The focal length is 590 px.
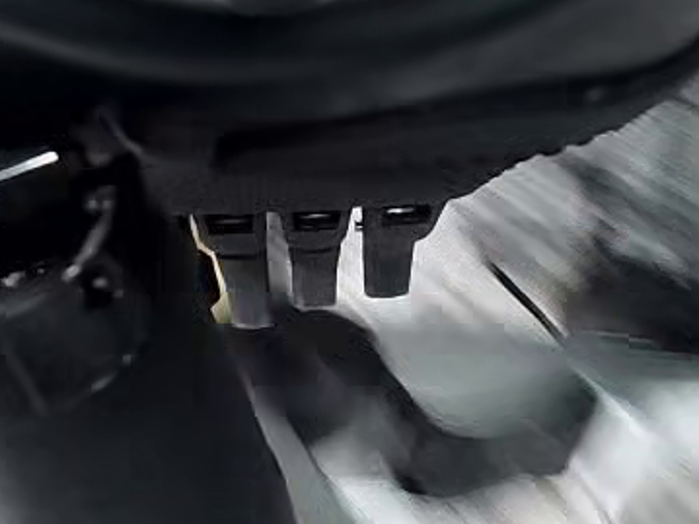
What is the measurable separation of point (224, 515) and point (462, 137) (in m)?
0.066

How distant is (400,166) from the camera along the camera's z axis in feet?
0.251

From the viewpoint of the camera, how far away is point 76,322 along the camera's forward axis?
65mm

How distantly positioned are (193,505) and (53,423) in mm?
28

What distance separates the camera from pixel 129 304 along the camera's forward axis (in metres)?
0.069

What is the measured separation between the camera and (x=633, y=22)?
0.068 m

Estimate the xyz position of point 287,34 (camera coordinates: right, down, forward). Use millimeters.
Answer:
(-6, -21, 59)

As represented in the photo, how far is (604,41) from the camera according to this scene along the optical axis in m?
0.069

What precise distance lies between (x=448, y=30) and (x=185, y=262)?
0.134 ft

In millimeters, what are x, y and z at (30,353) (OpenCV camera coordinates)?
(-37, 10, 63)

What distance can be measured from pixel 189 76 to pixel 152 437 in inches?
1.85

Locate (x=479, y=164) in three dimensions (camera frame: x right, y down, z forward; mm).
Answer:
(16, -12, 80)

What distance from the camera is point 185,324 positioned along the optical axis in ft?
0.254

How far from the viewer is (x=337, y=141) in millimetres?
70

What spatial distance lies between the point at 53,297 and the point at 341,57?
40 millimetres

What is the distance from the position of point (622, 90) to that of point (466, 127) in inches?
0.70

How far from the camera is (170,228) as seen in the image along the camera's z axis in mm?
75

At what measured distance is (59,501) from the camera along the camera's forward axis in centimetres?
7.5
